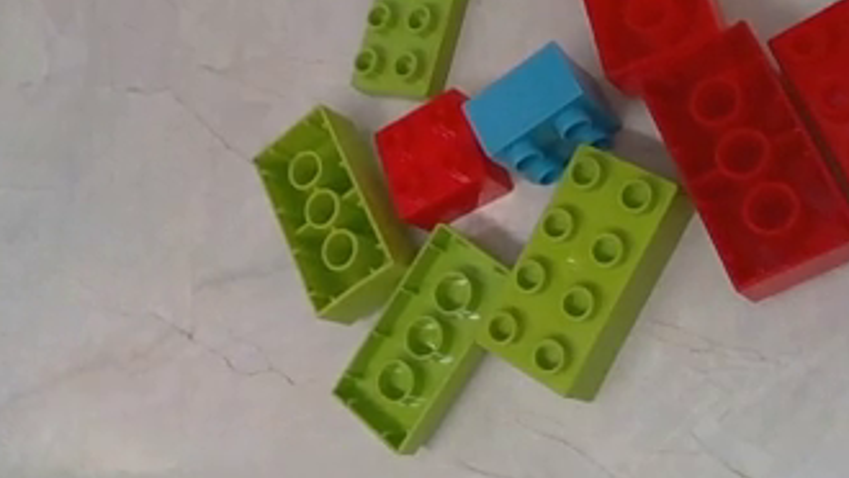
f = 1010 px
Q1. Suppose the arm on whichever side of the frame is closer handles the small lime green brick near x=605, y=240. Is that the right-side arm?
A1. Yes.

Q2. If the robot clears objects from right to left in the image, which does it pick first, the small lime green brick near x=605, y=240 or the lime green lego near x=320, y=176?
A2. The small lime green brick.

